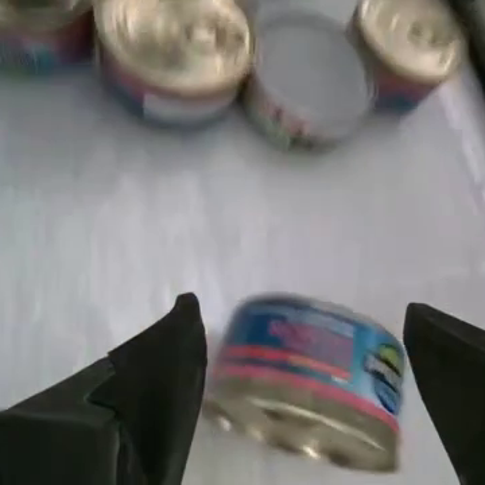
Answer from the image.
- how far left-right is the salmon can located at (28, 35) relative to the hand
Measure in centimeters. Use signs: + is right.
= -13.0
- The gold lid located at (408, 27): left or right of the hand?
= right
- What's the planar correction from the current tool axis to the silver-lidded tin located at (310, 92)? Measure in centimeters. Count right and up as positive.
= 1.2, 4.9
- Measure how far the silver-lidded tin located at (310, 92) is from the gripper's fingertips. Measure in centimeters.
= 18.9
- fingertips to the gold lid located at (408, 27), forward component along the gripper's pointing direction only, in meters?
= 0.243
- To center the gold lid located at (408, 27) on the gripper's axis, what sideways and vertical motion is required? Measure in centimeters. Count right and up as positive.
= 8.5, 9.1
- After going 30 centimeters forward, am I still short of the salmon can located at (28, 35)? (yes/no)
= no
